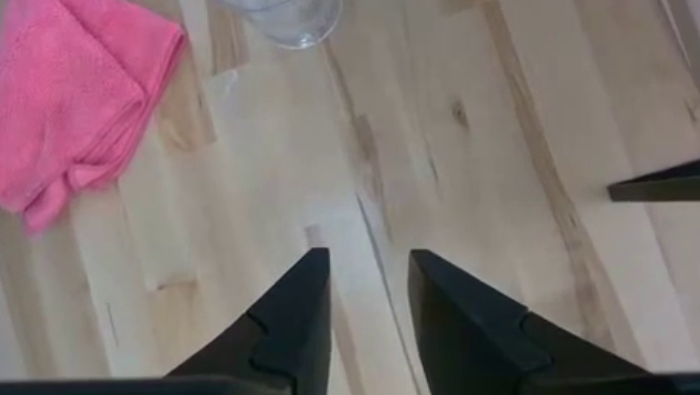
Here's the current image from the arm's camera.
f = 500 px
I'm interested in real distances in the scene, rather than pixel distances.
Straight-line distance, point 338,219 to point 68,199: 21 centimeters.
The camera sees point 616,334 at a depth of 32 centimeters.
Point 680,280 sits 32 centimeters from the camera.
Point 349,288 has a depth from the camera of 35 centimeters.
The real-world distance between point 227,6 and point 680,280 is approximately 36 centimeters.
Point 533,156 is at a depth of 33 centimeters.
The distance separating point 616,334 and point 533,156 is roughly 13 centimeters.
